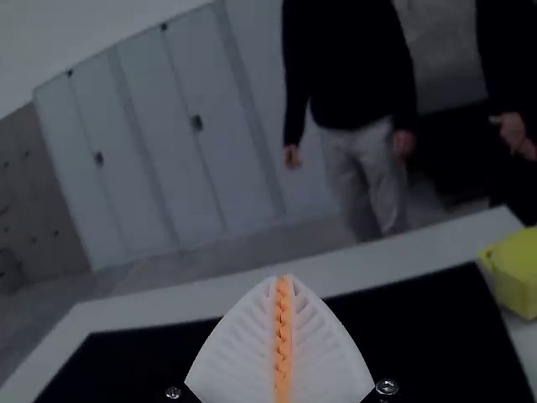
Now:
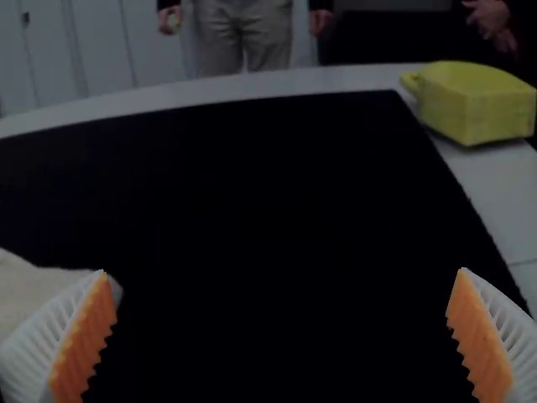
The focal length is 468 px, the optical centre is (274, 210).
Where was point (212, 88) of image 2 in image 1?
[315, 275]
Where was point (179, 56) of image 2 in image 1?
[261, 195]
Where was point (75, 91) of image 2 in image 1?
[162, 236]
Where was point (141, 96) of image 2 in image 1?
[250, 286]
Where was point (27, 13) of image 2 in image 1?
[97, 157]
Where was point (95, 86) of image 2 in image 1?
[181, 229]
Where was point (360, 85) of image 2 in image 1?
[442, 257]
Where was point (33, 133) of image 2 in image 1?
[155, 328]
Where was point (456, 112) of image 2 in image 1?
[520, 296]
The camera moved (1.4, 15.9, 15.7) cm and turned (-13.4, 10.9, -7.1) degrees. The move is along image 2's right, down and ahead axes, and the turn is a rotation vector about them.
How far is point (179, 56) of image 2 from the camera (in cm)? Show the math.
In image 1: (261, 195)
Lens distortion: too large to triangulate
Depth ≈ 333.1 cm
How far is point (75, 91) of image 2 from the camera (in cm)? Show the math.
In image 1: (162, 236)
Lens distortion: too large to triangulate
Depth ≈ 345.3 cm
